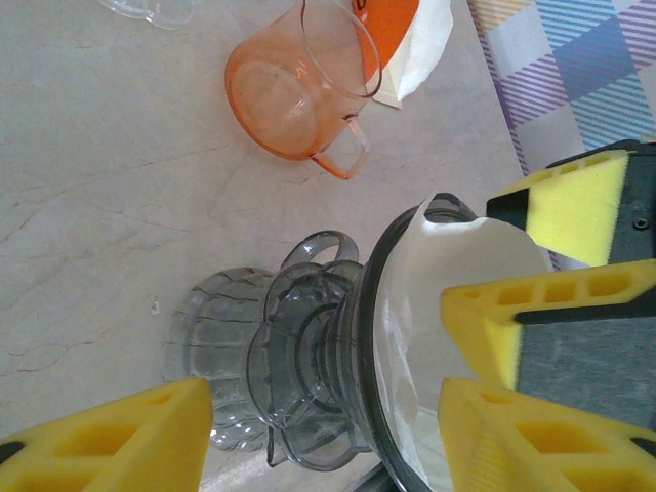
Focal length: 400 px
| the spot at (148, 75) camera depth | 27.0 cm. |
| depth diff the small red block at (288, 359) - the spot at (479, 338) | Small red block not found. |
| front-most of the spot at (106, 162), the spot at (283, 354) | The spot at (283, 354). |
| lens-to-counter at (101, 204) distance | 23.3 cm. |
| the dripper at (302, 380) depth | 17.1 cm. |
